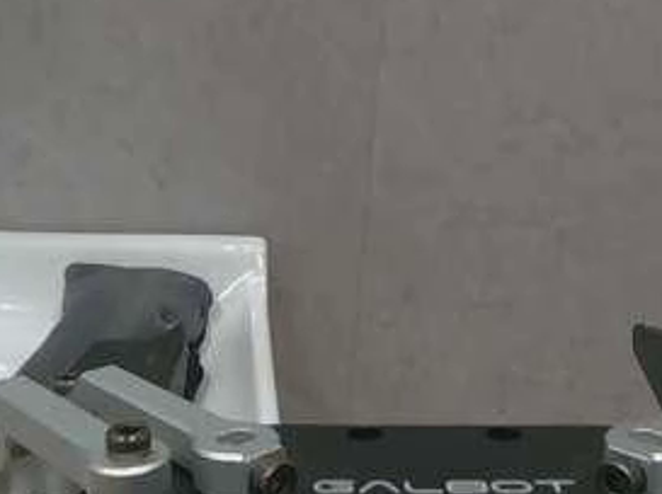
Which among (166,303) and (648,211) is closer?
(166,303)

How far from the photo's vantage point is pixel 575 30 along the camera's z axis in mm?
713

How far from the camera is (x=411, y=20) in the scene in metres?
0.694

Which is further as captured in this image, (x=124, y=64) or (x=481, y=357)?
(x=481, y=357)

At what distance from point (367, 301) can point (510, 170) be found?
0.519 feet

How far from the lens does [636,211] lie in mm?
782

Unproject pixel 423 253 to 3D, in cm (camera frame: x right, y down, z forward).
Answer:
(7.5, 0.4, 77.4)

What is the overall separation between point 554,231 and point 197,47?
326 mm

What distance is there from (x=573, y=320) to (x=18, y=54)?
0.498 metres

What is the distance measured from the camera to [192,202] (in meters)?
0.731

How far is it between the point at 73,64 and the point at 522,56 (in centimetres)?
33.6

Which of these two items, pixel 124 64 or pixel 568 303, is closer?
pixel 124 64

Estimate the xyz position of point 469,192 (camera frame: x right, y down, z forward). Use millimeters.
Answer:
(110, -44, 757)

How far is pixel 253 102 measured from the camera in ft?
2.317

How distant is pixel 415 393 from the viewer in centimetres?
82.7

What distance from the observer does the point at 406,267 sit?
0.778 metres

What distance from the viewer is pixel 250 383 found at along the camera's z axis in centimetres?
61.8

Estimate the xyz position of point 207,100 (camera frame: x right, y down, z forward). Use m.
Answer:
(-0.093, -0.110, 0.701)

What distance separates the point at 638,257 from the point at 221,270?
353 millimetres

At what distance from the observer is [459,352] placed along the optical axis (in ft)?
2.678

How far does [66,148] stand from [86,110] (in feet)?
0.110
